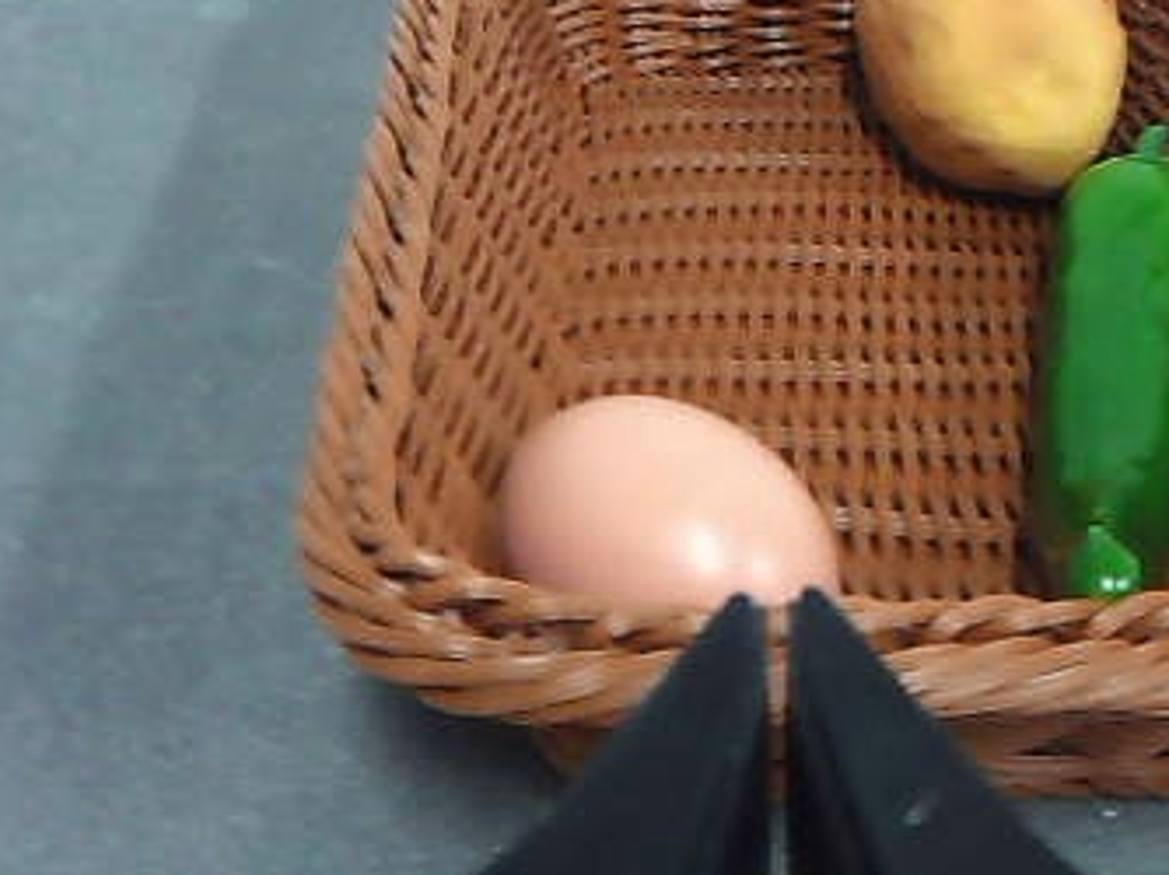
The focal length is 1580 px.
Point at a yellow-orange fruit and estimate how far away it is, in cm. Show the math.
Location: (988, 43)
Edge pixels: (859, 45), (1128, 45)
Span in pixels = 1128 − 859 = 269 px
Actual span ≈ 6.5 cm
Depth = focal length × actual span / span in pixels = 1580 × 6.5 / 269 = 38.2 cm
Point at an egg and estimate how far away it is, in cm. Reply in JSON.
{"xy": [656, 502], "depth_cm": 23.5}
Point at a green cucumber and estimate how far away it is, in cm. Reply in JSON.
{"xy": [1118, 362], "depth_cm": 29.6}
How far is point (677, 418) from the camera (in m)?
0.250
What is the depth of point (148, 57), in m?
0.432
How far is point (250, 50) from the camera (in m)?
0.442
